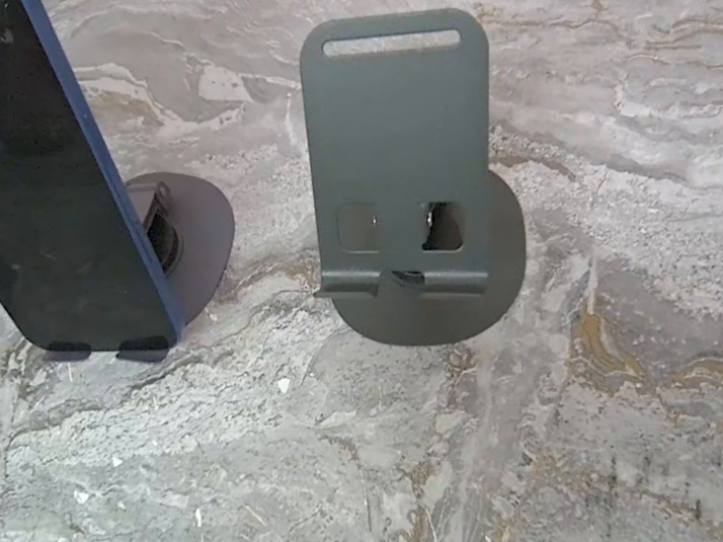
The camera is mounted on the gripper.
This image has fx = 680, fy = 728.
Can you tell me if the grey stand seen at (420, 222) is too wide for a gripper that opens to 0.03 meters? yes
Tell me if the round-based stand seen at (407, 319) is up or down from the grey stand seen at (420, 222) in this photo. down
